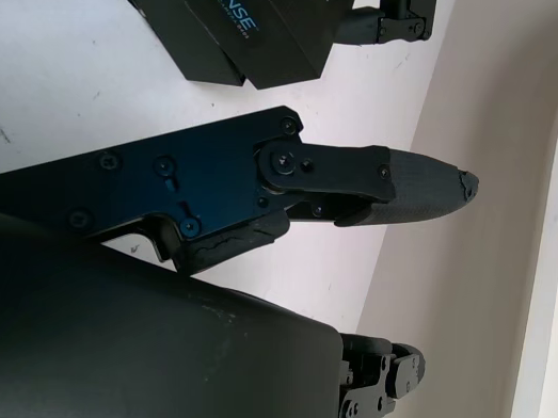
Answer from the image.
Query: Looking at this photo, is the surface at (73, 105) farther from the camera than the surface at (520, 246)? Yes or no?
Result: no
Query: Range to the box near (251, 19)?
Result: 18.9 cm
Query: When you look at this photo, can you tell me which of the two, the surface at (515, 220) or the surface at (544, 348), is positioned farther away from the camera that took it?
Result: the surface at (515, 220)
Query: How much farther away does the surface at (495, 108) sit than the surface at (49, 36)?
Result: 65.5 cm
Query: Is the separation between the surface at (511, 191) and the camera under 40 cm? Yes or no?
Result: no
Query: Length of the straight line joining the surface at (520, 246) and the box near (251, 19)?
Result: 72.5 cm
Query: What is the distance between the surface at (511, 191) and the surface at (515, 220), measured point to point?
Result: 5.8 cm
